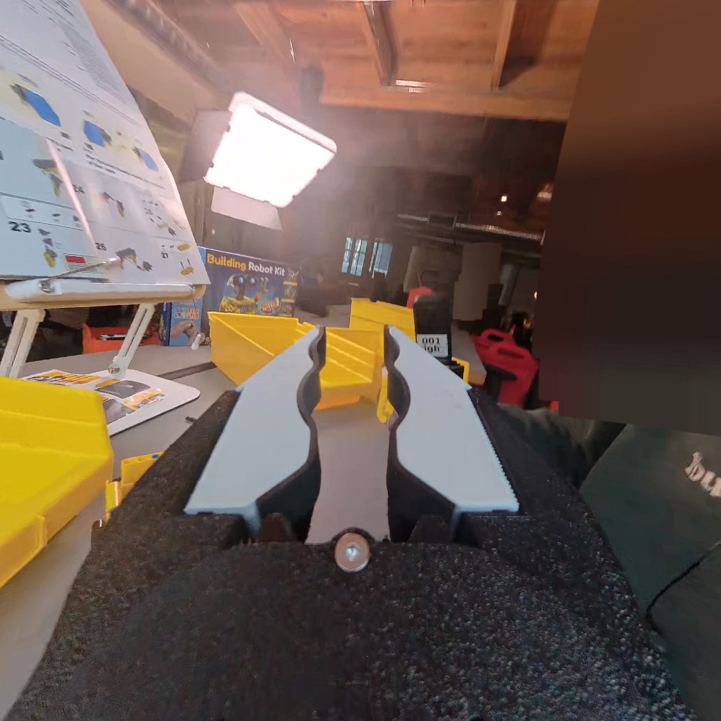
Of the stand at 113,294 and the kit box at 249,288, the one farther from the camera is the kit box.
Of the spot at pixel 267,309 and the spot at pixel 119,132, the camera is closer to the spot at pixel 119,132.
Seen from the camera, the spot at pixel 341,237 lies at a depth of 490 centimeters.
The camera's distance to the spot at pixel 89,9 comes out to 234 centimeters.
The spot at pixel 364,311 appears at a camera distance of 93 centimeters.
